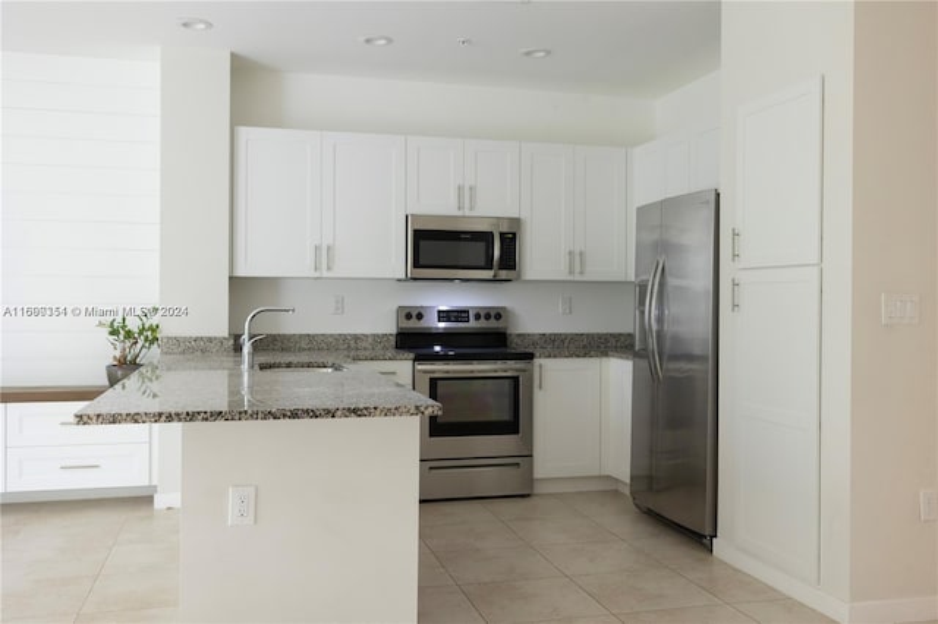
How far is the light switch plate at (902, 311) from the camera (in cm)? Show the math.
Edge pixels: (880, 309), (918, 309)
Physical size: about 14.0 cm
Apparent size = 918 - 880 = 38 px
Focal length: about 850 px
Distance from the camera = focal length * physical size / apparent size = 850 * 14.0 / 38 = 313.2 cm
